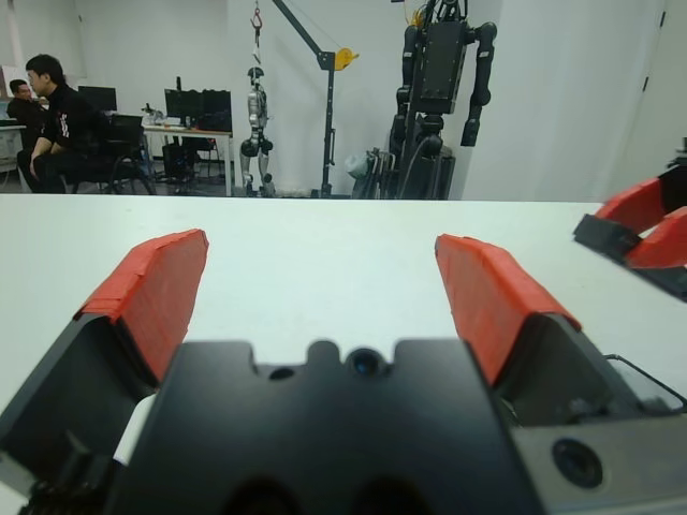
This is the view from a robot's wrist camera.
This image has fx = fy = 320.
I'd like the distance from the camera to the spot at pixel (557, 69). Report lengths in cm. That's 230.8cm.
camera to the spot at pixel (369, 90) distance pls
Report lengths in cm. Close to 250.0cm.
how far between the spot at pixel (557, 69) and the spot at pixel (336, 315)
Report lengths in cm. 305.0cm or so.
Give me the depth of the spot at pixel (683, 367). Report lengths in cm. Depth: 21.6cm.
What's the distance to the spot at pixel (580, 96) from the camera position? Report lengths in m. Roughly 2.400m from the viewpoint.
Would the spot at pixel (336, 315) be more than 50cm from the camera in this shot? No.
